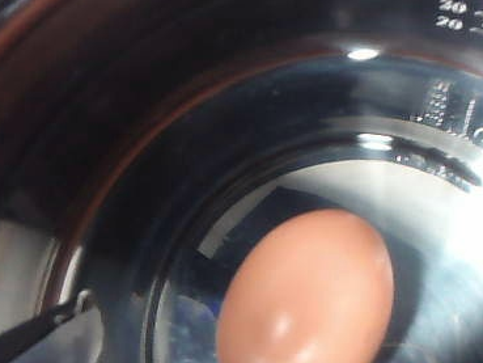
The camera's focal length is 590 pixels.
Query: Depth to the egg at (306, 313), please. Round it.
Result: About 14cm
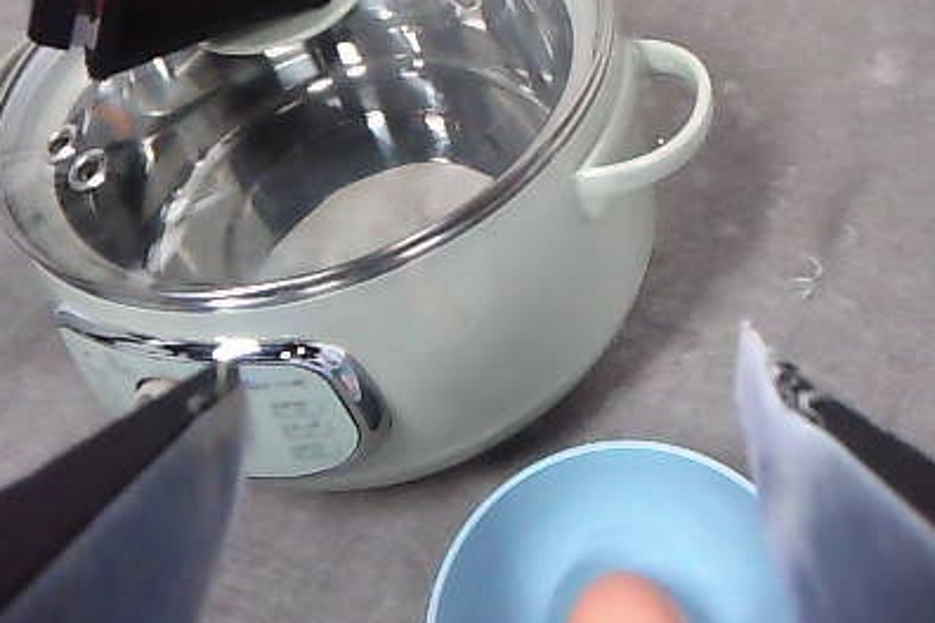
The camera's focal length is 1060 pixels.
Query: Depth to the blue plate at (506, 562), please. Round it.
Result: About 35cm
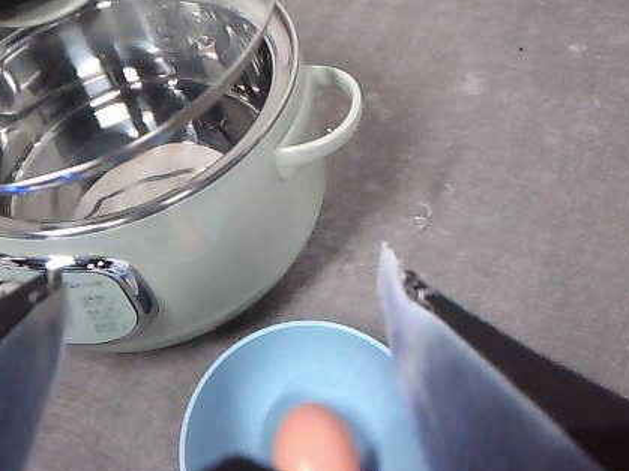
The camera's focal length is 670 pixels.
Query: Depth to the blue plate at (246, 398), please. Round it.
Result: About 36cm
